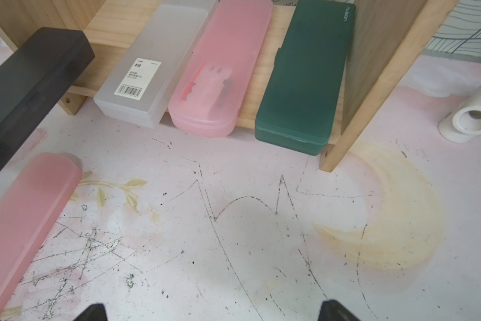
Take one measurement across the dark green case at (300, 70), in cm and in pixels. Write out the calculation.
Physical size: about 7.0 cm
Edges: (273, 63), (341, 82)
Apparent size = sqrt((341 - 273)^2 + (82 - 63)^2) = 71 px
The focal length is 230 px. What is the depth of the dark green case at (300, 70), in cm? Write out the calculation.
Depth = focal length * physical size / apparent size = 230 * 7.0 / 71 = 22.7 cm
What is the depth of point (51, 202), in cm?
28.0
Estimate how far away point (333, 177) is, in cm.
28.2
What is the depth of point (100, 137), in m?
0.340
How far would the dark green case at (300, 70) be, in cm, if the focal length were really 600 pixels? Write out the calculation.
Depth = focal length * physical size / apparent size = 600 * 7.0 / 71 = 59.2 cm
